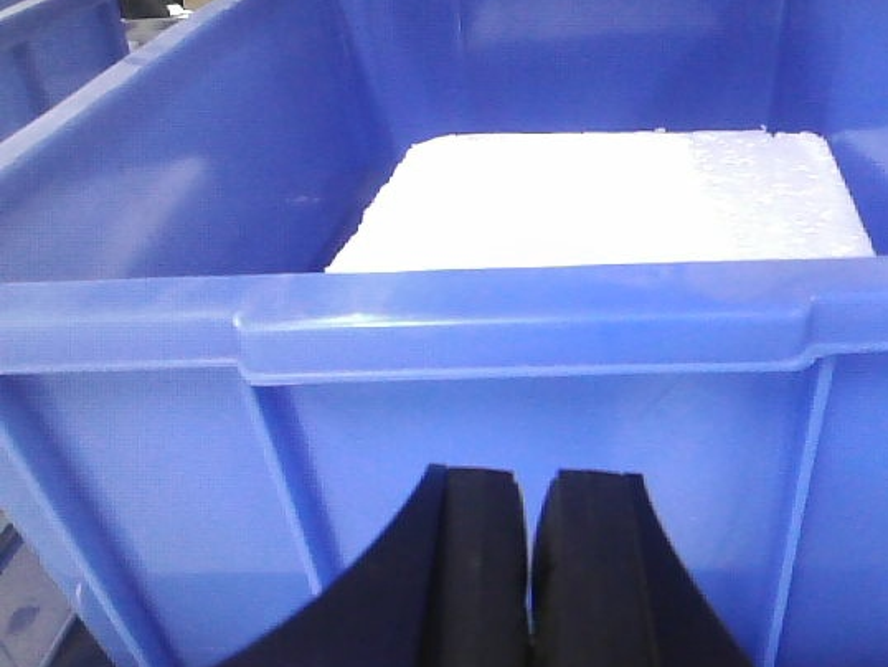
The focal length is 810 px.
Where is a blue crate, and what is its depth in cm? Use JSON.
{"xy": [529, 334], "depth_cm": 15.2}
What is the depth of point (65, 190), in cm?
26.8
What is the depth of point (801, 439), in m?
0.20
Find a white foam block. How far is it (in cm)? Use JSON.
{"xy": [611, 192], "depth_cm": 42.9}
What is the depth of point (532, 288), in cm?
15.2
